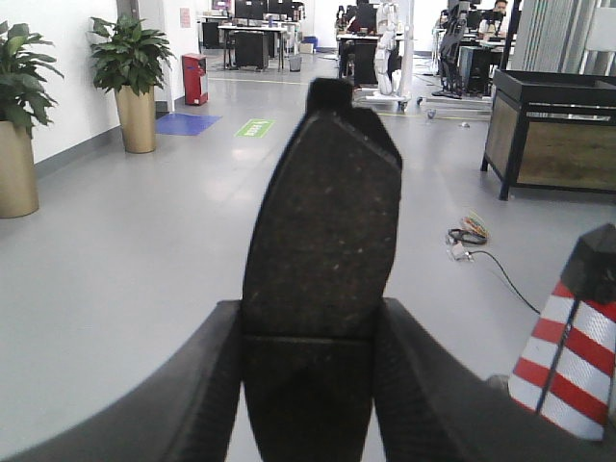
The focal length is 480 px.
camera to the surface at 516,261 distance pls 243.7 centimeters
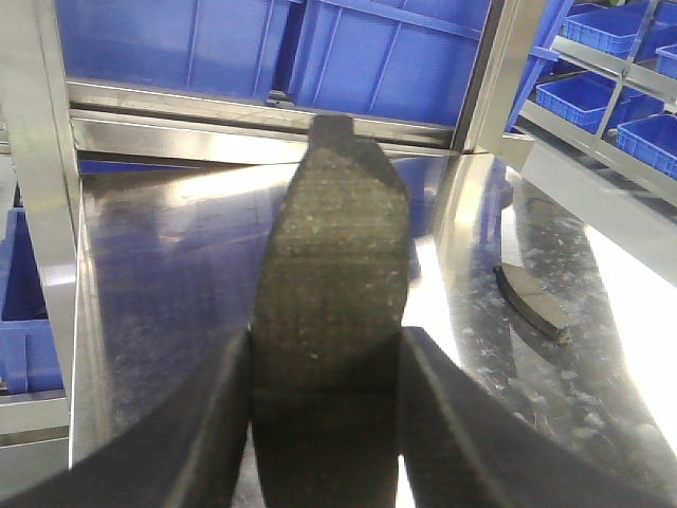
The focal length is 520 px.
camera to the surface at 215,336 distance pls 43.6 centimeters
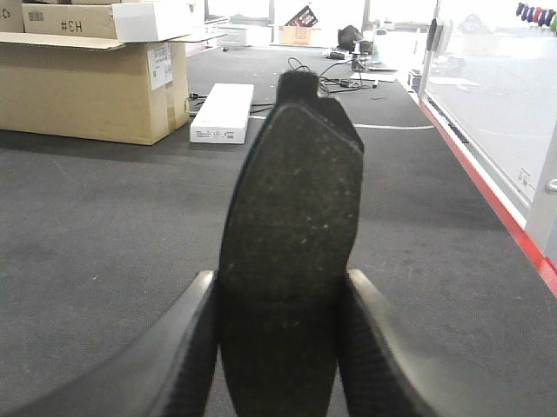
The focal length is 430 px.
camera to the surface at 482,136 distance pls 105.9 centimeters
